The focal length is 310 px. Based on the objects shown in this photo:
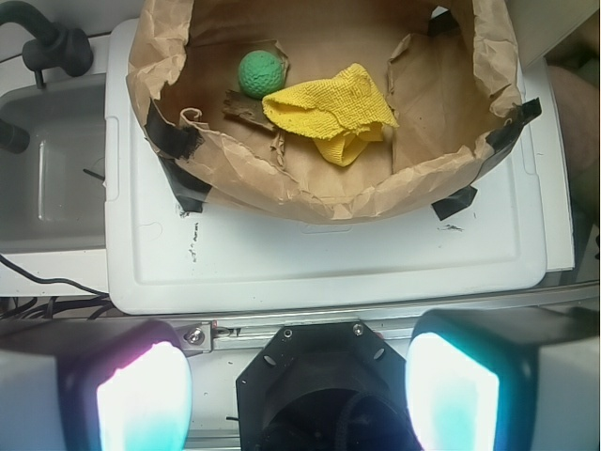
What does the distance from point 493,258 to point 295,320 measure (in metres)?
0.186

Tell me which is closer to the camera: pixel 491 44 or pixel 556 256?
pixel 491 44

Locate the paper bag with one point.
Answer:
[310, 194]

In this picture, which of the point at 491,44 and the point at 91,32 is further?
the point at 91,32

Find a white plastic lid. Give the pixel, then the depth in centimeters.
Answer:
[330,258], 27.5 centimeters

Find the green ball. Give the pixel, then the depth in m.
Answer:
[260, 73], 0.252 m

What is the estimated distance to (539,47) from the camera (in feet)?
0.825

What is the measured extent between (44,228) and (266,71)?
32.2cm

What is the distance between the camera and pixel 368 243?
275 mm

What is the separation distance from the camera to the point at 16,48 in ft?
1.049

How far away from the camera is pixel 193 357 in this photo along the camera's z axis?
0.907ft

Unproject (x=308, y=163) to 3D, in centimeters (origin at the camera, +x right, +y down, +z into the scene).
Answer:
(2.1, -6.1, 28.2)

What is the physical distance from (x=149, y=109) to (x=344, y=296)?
20.6 centimetres

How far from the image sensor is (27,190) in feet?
1.162

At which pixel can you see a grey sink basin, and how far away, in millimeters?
[53,179], 369 millimeters

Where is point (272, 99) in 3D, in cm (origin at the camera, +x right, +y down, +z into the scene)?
(-1.1, -10.8, 25.3)

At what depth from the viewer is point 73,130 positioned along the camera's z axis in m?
0.365

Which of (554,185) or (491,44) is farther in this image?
(554,185)

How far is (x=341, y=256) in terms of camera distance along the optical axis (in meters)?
0.275

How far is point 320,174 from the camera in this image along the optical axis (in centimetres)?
28.2

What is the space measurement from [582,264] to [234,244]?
0.332 meters
